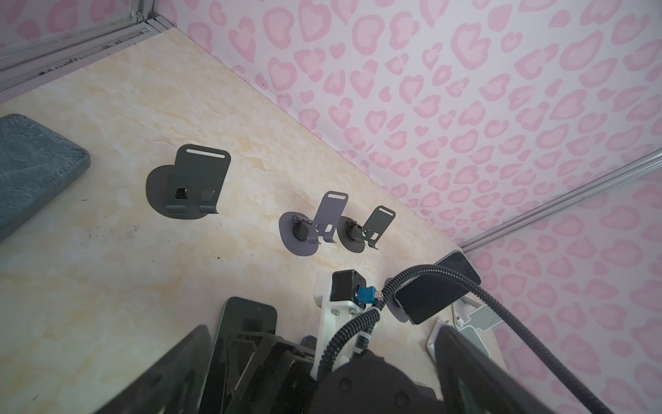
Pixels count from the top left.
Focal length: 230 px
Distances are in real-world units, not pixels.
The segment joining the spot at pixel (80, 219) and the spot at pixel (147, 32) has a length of 16.1 in.
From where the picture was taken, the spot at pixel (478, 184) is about 29.7 in away.
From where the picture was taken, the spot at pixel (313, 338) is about 12.9 in away.
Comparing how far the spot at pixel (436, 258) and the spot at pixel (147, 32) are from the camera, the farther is the spot at pixel (436, 258).
